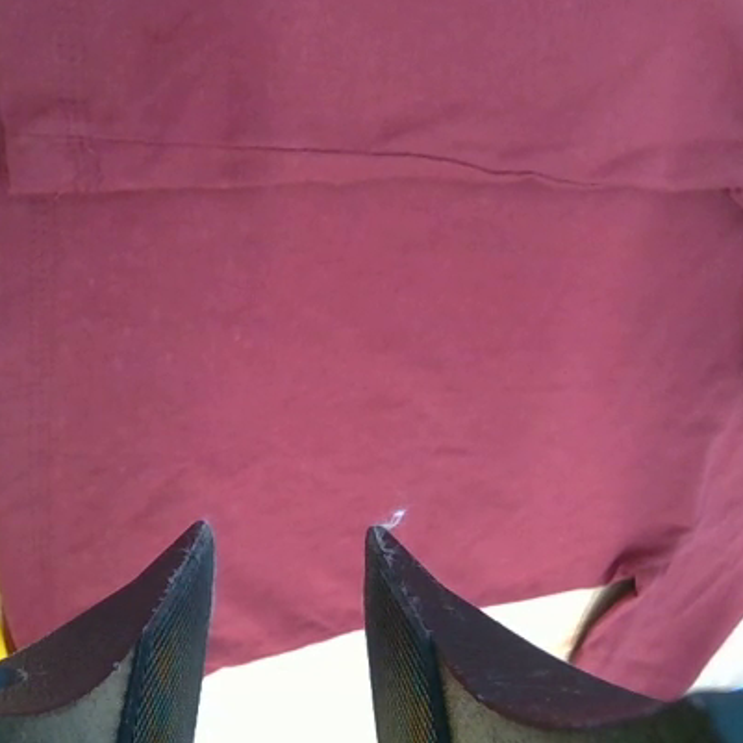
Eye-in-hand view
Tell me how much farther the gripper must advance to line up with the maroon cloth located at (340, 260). The maroon cloth located at (340, 260): 15.7 cm.
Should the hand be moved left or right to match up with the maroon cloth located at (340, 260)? Going by the photo, right.
